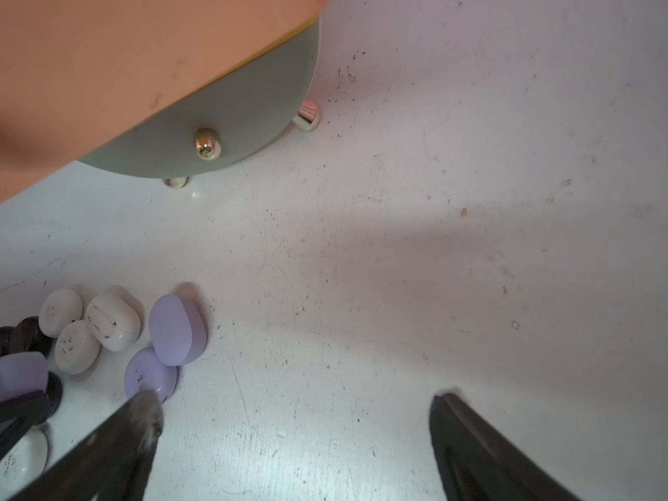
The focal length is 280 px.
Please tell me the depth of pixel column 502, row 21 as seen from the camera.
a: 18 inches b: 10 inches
b: 10 inches
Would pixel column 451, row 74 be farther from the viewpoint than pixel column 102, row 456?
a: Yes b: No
a: Yes
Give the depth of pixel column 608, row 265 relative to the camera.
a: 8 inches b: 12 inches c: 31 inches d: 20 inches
a: 8 inches
